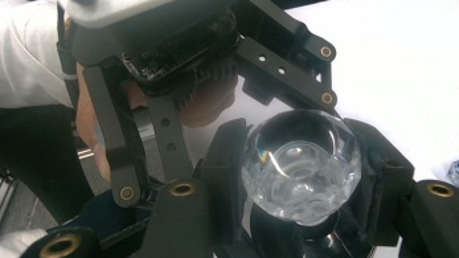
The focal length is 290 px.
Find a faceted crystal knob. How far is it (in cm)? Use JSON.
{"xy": [300, 167], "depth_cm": 8.2}
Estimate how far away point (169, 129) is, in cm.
11.3
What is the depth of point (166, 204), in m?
0.065
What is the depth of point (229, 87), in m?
0.157
